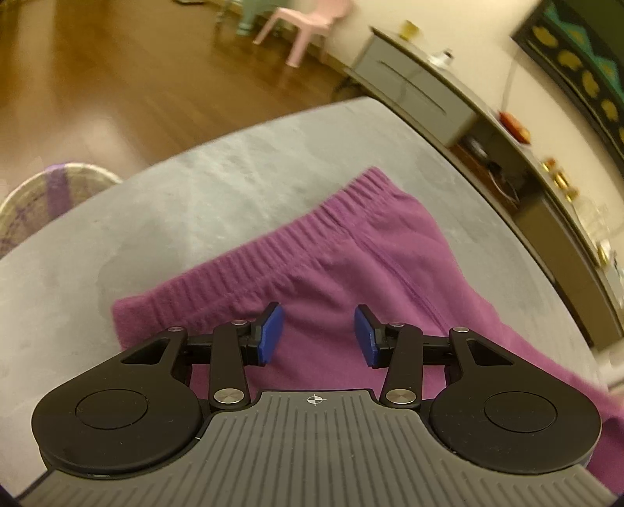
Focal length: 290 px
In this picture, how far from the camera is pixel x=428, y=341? Close to 90 mm.
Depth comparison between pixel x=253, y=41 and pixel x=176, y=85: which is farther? Pixel x=253, y=41, it's more distant.
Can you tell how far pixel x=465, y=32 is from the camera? The camera is 1132 mm from pixel x=465, y=32.
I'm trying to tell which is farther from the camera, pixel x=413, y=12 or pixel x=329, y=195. Pixel x=413, y=12.
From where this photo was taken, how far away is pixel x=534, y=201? Roughly 1113 mm from the viewpoint.
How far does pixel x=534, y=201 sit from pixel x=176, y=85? Best guess: 1729 mm.
